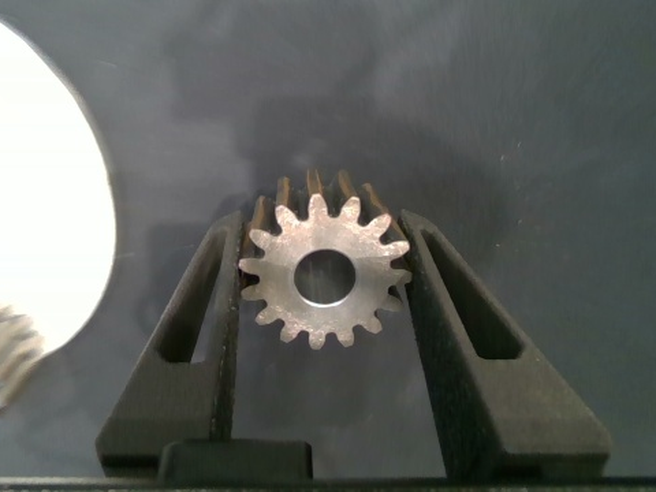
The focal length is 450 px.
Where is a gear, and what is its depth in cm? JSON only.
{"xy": [340, 238], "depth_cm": 10.1}
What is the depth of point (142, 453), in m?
0.06
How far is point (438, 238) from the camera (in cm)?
10.4
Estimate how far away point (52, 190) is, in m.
0.14
